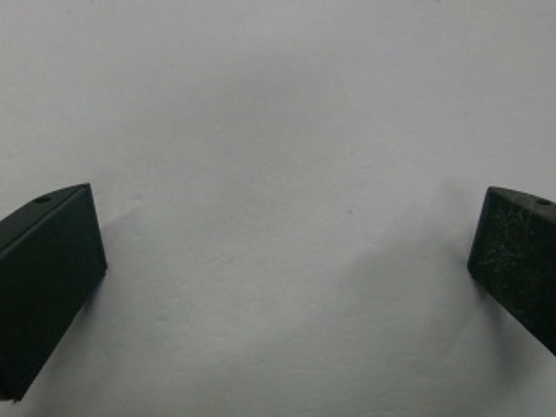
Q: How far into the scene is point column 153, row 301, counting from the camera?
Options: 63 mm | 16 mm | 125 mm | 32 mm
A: 125 mm
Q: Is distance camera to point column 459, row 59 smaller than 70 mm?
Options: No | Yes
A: No
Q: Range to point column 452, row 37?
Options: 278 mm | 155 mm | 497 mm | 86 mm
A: 155 mm
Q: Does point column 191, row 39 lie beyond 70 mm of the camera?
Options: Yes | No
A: Yes
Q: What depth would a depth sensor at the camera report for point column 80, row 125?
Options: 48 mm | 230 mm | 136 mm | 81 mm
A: 136 mm
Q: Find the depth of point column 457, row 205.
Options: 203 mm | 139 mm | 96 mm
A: 139 mm
